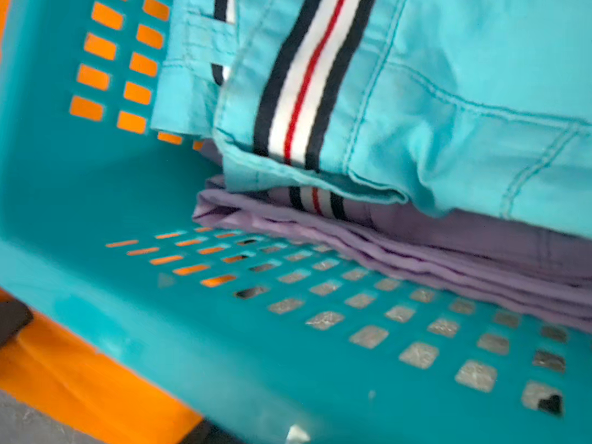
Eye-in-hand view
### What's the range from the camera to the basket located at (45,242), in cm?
13.0 cm

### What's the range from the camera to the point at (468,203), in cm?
9.7 cm

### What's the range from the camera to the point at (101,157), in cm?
15.6 cm

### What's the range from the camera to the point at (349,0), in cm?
11.5 cm

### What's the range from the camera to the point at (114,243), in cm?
13.0 cm

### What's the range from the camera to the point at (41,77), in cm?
14.0 cm

